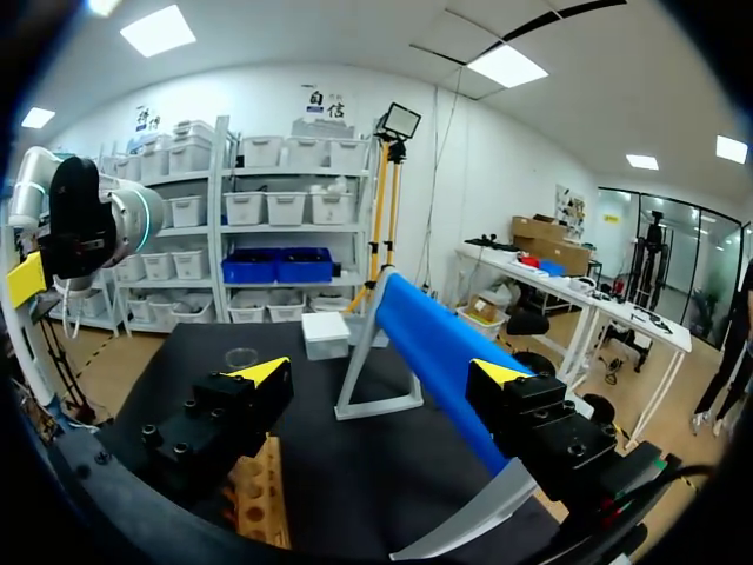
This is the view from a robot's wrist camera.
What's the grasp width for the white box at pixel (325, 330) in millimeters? 100 mm.
